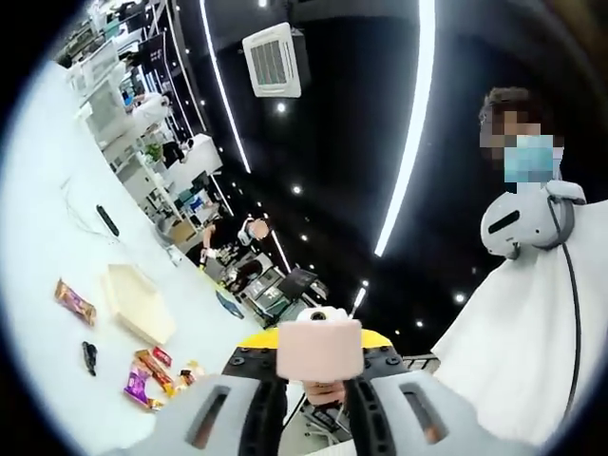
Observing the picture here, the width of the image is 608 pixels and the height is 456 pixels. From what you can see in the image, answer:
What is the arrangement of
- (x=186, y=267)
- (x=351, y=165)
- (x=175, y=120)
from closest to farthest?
(x=186, y=267) < (x=351, y=165) < (x=175, y=120)

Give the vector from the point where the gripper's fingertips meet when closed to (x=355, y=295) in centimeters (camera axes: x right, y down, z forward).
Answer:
(115.2, 152.1, 472.4)

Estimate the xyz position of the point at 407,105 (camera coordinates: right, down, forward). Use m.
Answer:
(0.886, -1.175, 1.410)

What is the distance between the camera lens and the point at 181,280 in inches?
30.13

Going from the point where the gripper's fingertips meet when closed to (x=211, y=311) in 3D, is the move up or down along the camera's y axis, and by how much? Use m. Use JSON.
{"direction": "down", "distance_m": 0.323}

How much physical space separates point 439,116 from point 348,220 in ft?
7.146

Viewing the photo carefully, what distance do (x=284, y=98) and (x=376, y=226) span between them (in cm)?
225.4

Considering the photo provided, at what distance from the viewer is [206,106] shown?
12.654 ft

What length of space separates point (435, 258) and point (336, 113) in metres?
2.300

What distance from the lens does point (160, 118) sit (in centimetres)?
146.3

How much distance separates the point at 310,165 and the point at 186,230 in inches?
124.31

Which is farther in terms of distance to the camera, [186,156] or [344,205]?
[186,156]

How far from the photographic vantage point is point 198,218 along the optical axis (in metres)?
4.441

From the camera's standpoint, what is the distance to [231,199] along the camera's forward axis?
5700 mm

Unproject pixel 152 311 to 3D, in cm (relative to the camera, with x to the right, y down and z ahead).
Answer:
(-38.0, 18.5, 34.4)

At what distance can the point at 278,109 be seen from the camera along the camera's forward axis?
2473 millimetres

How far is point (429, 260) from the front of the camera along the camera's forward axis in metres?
2.524

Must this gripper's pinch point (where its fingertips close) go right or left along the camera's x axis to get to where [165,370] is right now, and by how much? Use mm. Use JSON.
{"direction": "left", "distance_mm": 265}

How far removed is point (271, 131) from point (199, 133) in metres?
3.712

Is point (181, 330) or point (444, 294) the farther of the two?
point (444, 294)

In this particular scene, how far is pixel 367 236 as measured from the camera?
313.6cm

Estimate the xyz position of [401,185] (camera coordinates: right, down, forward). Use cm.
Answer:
(88.3, -46.9, 177.3)

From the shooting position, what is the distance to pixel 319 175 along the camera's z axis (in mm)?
2940

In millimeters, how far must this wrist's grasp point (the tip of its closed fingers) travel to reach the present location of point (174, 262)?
977

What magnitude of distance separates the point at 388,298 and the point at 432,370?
217.7 centimetres

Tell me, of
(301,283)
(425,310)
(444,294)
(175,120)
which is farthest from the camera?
(175,120)

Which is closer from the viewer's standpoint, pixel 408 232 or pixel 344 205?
pixel 408 232
